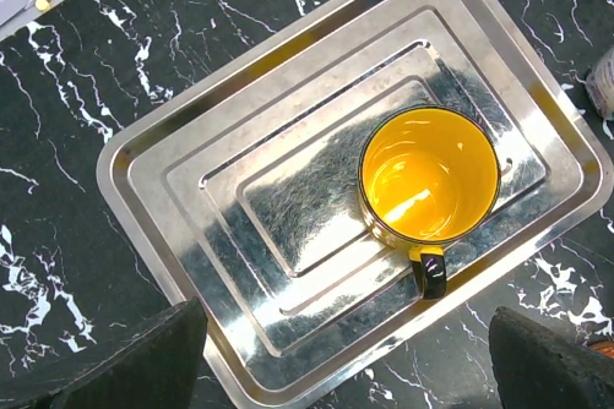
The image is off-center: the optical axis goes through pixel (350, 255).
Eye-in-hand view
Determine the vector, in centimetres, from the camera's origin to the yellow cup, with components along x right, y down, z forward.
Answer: [6.1, -7.1, 37.3]
